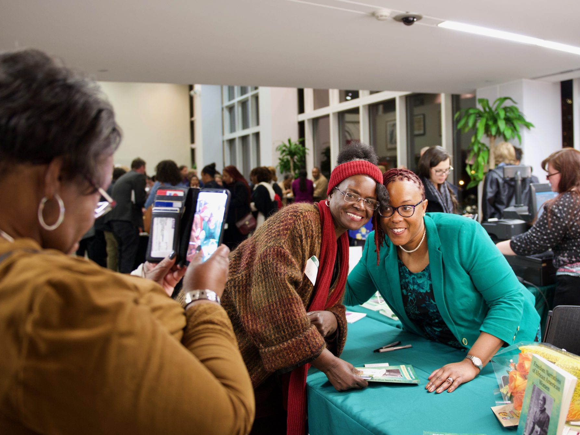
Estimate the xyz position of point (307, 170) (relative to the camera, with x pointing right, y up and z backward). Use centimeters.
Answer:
(47, 129, -1187)

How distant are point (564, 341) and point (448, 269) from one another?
0.53 metres

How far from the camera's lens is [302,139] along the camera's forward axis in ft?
38.6

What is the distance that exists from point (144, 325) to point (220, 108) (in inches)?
642

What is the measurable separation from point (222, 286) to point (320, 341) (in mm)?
629

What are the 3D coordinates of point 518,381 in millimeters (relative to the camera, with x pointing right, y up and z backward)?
(621, -445, -1162)

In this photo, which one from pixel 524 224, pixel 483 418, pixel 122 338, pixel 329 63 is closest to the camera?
pixel 122 338

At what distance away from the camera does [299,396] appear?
1.51m

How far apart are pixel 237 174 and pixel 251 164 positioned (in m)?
8.42

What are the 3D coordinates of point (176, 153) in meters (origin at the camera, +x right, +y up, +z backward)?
(-4.52, 2.56, -17.58)

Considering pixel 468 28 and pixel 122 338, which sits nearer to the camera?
pixel 122 338

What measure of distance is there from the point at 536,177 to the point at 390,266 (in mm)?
4342

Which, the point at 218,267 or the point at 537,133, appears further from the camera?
the point at 537,133

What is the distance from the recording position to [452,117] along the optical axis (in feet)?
25.6

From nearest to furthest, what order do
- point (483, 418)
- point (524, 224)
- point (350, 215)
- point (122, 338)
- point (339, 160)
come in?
1. point (122, 338)
2. point (483, 418)
3. point (350, 215)
4. point (339, 160)
5. point (524, 224)

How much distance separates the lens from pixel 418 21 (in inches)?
150

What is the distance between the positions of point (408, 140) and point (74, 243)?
8715mm

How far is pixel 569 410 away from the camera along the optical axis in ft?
3.37

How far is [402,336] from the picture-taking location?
6.31 feet

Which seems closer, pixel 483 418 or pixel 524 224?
pixel 483 418

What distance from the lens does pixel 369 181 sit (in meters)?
1.59

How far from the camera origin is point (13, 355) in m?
0.50

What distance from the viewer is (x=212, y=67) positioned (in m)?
5.21
